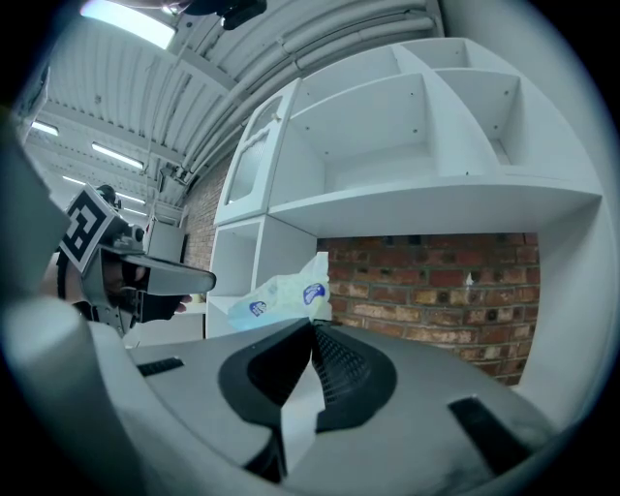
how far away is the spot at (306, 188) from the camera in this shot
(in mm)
440 mm
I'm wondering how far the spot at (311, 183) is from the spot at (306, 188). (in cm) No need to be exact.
4 cm
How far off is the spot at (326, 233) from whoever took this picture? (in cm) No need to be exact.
44 cm
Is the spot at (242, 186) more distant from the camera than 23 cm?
Yes
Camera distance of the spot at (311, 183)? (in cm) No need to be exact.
46 cm
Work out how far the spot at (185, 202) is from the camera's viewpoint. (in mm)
2614 mm
